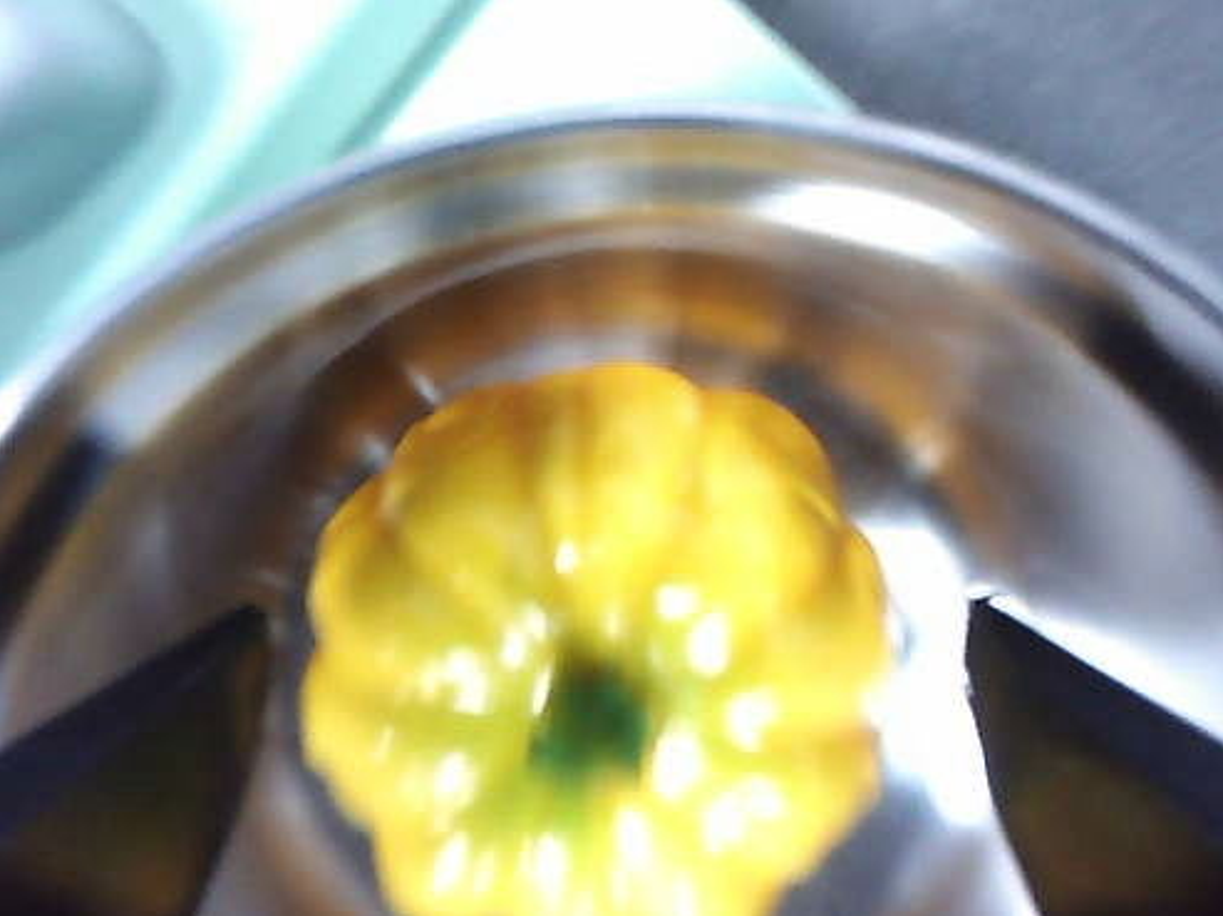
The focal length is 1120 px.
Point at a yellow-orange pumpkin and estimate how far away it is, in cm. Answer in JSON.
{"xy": [594, 649], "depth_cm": 13.0}
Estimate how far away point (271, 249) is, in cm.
9.8
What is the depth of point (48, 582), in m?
0.107
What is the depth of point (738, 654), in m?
0.132
